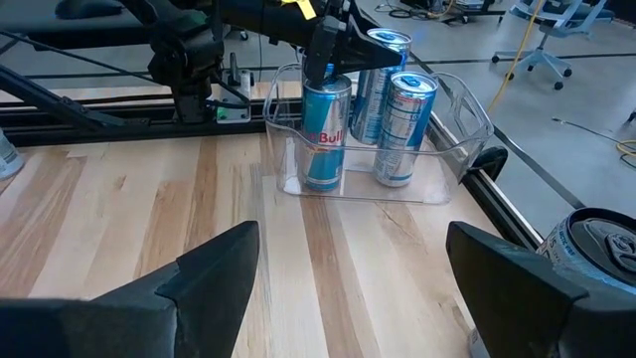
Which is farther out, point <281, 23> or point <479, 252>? Point <281, 23> is the more distant one.
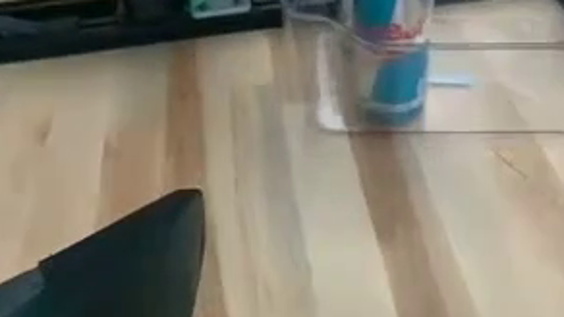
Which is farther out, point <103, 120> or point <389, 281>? Point <103, 120> is the more distant one.
